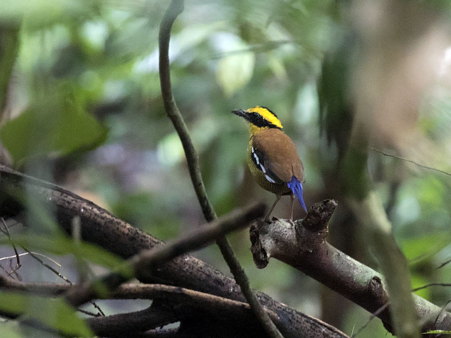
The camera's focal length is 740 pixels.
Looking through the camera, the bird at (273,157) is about 1034 mm away.
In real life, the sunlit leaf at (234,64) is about 101 mm long.
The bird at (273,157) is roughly 70 mm across.
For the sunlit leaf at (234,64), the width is 66 mm.
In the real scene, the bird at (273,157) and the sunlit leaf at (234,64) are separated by 330 mm, point to point.
